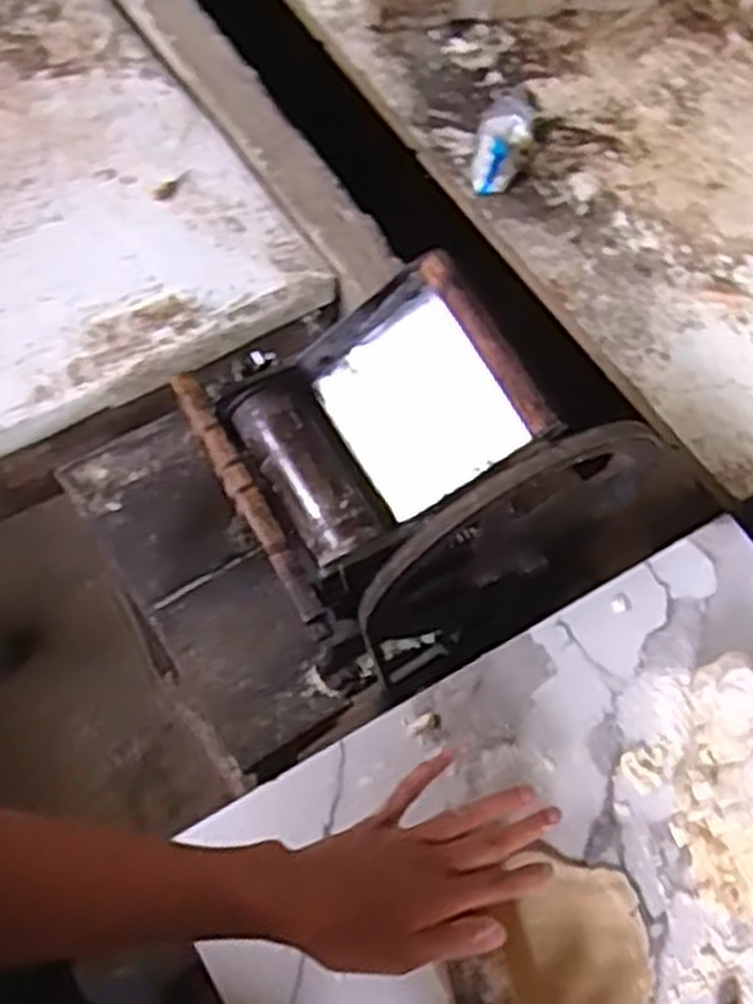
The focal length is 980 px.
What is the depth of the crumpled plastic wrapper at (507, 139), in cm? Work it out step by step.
Edges: (512, 94), (492, 195)
Physical span ≈ 12.4 cm
Span in the image = sqrt((512 - 492)^2 + (195 - 94)^2) = 103 px
Depth = focal length * physical span / span in the image = 980 * 12.4 / 103 = 118.0 cm
